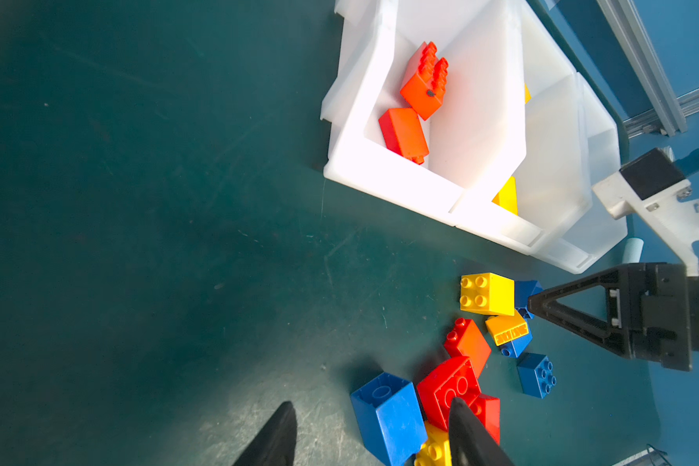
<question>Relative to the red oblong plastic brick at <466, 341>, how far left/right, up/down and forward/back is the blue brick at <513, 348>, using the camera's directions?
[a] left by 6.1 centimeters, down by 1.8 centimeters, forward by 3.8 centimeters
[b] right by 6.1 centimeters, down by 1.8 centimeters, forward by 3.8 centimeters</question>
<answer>[b] right by 6.1 centimeters, down by 1.8 centimeters, forward by 3.8 centimeters</answer>
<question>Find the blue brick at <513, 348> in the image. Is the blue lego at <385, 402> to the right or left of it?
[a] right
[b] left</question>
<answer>[b] left</answer>
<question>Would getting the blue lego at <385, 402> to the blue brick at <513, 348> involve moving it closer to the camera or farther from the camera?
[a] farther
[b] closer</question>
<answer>[a] farther</answer>
